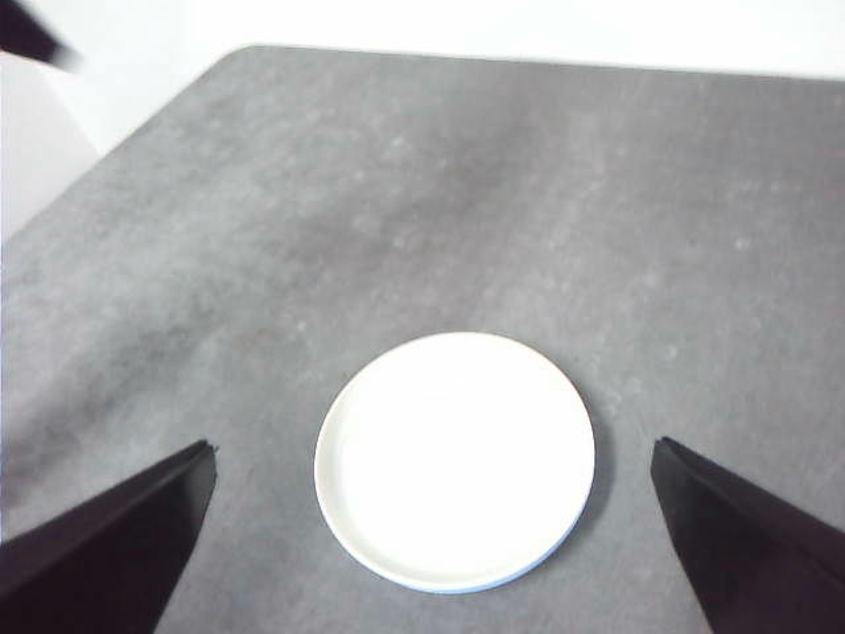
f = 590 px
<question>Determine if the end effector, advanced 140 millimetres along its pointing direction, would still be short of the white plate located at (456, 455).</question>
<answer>Yes.</answer>
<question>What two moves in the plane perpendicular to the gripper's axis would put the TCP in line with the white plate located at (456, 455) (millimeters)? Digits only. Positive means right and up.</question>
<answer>[17, -194]</answer>
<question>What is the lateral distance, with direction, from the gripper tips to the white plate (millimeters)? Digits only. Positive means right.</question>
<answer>17</answer>
